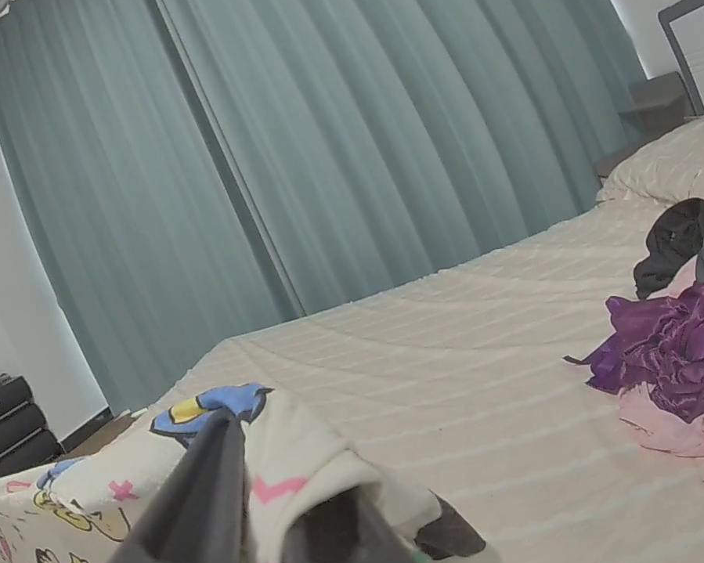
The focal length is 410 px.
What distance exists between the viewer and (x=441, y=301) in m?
1.160

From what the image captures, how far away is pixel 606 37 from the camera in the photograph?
1.357 m

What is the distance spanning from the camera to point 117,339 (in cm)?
216.3

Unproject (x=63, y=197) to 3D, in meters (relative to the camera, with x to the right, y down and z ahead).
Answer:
(-1.670, -0.441, 1.943)

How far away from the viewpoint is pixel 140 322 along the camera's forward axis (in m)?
2.081

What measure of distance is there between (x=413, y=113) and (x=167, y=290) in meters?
1.468

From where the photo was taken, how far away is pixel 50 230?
2.042 m

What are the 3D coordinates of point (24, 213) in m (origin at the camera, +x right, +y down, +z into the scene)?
(-2.102, -0.367, 2.054)

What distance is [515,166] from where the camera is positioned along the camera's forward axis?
4.972 ft

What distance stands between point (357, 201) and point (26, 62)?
2244 mm

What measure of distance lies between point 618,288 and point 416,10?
1236mm

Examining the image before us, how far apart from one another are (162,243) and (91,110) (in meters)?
0.858

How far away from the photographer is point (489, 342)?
842mm

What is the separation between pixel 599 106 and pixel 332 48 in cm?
111.7

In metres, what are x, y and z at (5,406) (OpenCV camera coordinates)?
(-1.852, 0.804, 1.734)

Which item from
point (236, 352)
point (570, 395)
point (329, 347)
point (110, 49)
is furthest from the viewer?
point (110, 49)

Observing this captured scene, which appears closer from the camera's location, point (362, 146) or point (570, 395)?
point (570, 395)

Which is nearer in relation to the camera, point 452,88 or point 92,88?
point 452,88

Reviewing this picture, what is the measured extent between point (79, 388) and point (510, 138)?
273.6cm

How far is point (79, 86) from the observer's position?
5.613 feet

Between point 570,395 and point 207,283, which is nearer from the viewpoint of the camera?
point 570,395

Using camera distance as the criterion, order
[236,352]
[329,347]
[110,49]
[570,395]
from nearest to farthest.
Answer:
[570,395] → [329,347] → [236,352] → [110,49]

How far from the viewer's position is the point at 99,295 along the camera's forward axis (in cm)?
209.9
